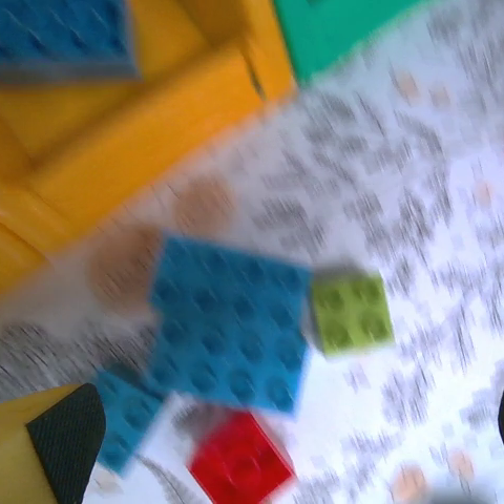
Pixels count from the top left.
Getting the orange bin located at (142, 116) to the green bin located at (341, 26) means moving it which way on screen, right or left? right
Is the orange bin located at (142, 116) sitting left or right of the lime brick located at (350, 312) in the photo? left
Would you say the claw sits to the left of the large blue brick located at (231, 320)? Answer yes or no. no
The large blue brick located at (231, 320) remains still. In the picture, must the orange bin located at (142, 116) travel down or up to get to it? down
